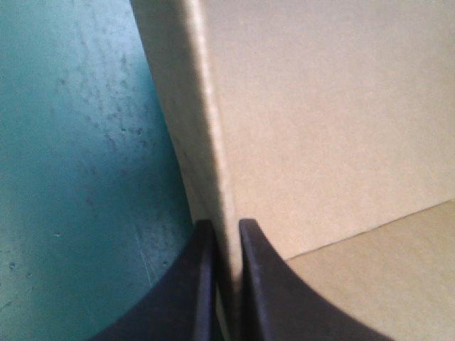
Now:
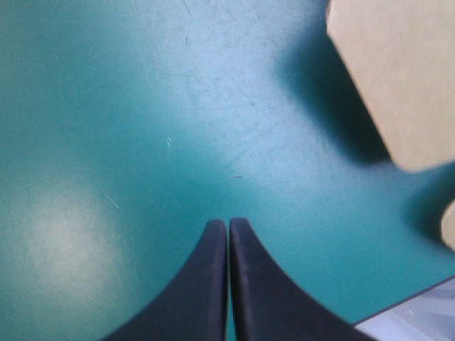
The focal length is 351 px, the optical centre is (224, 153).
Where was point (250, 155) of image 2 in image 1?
out of view
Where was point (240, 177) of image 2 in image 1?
out of view
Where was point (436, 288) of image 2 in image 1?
out of view
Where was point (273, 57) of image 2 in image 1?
out of view
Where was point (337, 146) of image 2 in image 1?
out of view
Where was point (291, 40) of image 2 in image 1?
out of view
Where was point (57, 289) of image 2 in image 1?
out of view
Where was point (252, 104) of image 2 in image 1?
out of view
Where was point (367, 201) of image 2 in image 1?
out of view
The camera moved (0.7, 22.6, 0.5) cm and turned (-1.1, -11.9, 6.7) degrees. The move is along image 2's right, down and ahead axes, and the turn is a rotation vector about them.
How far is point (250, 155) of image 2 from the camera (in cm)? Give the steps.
In image 1: out of view, so can't triangulate
Depth ~ 24.5 cm
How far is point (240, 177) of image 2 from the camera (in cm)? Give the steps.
In image 1: out of view, so can't triangulate
Depth ~ 24.5 cm
